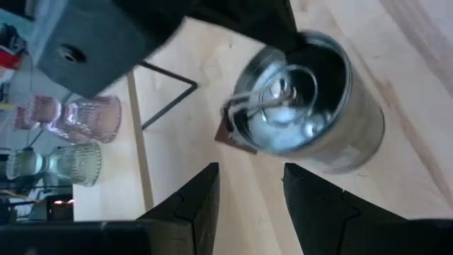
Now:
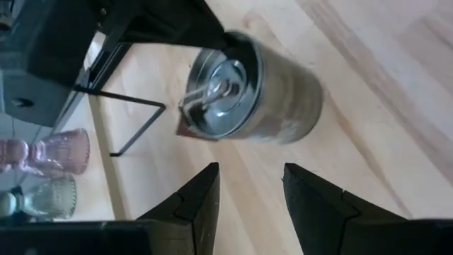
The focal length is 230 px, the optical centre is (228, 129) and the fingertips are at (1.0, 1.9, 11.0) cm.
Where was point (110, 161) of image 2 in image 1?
[142, 134]
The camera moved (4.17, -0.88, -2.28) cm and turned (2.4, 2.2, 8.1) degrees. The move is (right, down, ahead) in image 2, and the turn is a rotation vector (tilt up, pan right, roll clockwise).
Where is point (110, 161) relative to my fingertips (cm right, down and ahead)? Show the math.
Same point in image 1: (142, 134)
Lens distortion: small
With the camera's turn undone = (142, 134) rotated by (-2.4, -2.2, -8.1) degrees = (134, 157)
Disparity in x = 134 − 110 = 24 px
Pixels from centre = 134 − 228 = -94 px
Depth = (focal length × move right − pixels from centre × move ahead) / disparity = (230 × 4.17 − (-94) × (-2.28)) / 24 = (959.1 − 214.32) / 24 = 744.78 / 24 = 31.0 cm
Right of the camera = (x − centre x) × depth / focal length = (110 − 228) × 31.0 / 230 = -15.9 cm
Down from the camera = (y − centre y) × depth / focal length = (161 − 129) × 31.0 / 230 = 4.3 cm
From the fingertips = (right, down, depth) − fingertips = (-15.9, 4.3, 31.0) − (1.0, 1.9, 11.0) = (-16.9, 2.4, 20.0) cm
Between the fingers? no
